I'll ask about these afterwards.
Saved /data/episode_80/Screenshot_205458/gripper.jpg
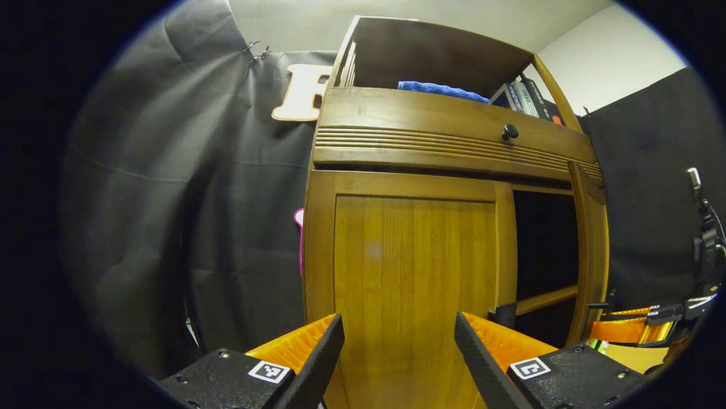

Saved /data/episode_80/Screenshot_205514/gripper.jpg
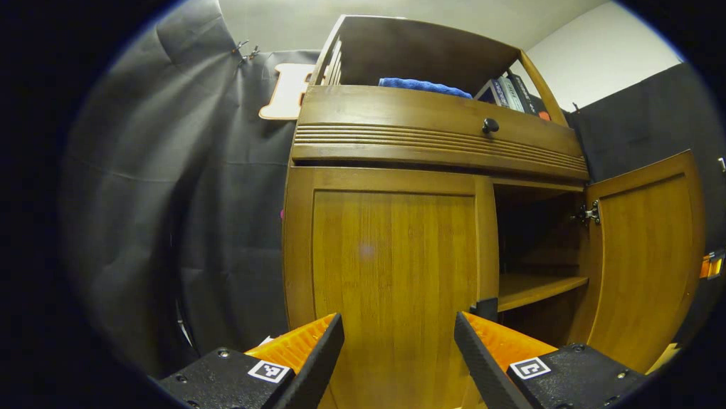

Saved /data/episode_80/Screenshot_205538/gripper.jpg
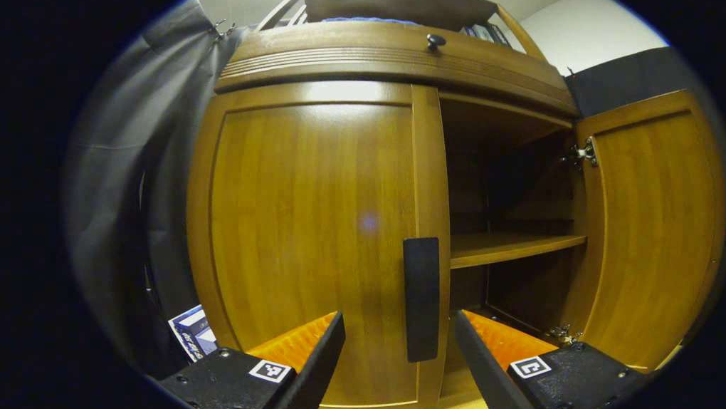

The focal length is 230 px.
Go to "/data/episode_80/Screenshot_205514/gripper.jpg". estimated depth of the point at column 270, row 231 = 60cm.
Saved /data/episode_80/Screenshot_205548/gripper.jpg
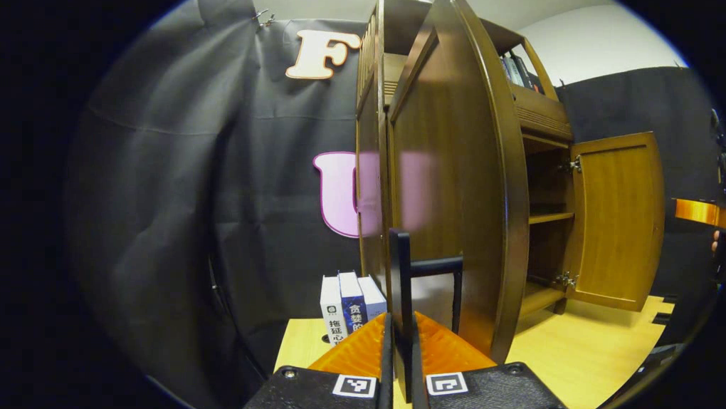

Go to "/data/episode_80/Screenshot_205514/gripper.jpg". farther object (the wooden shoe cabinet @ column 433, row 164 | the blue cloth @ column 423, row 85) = The blue cloth.
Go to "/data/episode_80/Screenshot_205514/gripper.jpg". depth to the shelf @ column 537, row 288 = 29cm.
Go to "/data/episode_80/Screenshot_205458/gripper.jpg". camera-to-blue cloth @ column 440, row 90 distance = 32cm.
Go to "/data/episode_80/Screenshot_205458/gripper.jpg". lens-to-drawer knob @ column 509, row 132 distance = 26cm.
